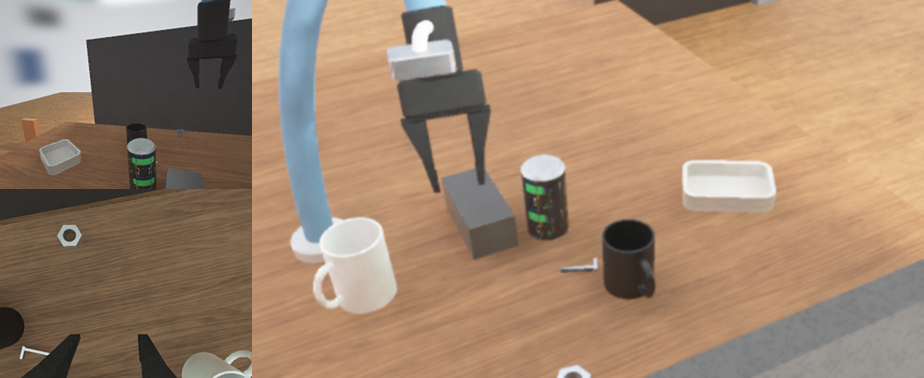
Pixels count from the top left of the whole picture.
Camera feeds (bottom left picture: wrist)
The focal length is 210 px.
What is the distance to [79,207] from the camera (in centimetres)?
108.7

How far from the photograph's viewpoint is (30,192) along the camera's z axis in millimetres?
900

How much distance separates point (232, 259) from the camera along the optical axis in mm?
398

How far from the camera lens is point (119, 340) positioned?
1.277 feet

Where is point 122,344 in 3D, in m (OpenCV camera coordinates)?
(-0.006, 0.113, 0.388)

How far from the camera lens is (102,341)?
1.278 feet

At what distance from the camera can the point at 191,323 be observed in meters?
0.389

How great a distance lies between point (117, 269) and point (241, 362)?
28.7 cm

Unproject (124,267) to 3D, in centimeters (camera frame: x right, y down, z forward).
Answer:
(-0.3, -3.0, 40.0)

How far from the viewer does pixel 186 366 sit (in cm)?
36.9

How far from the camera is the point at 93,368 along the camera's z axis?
0.386 m

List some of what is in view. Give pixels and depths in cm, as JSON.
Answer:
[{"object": "nut", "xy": [67, 231], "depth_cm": 39.7}, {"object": "hex key", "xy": [32, 350], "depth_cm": 38.3}]
